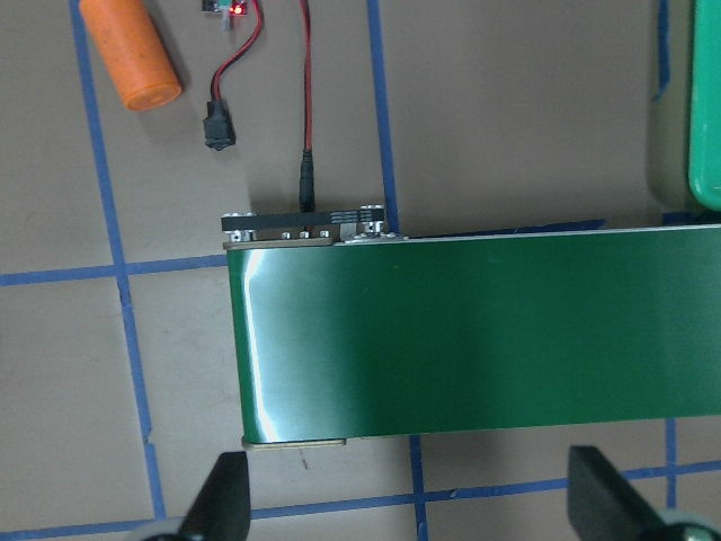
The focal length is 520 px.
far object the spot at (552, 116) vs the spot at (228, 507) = The spot at (552, 116).
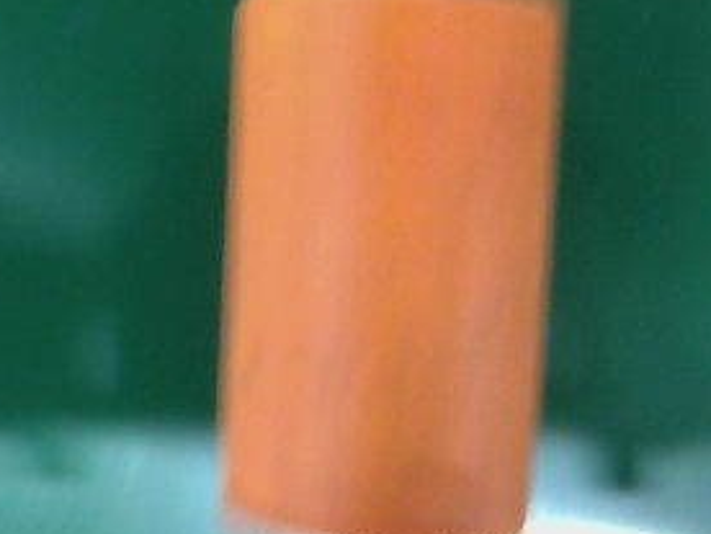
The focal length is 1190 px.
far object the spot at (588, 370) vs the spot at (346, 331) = The spot at (588, 370).
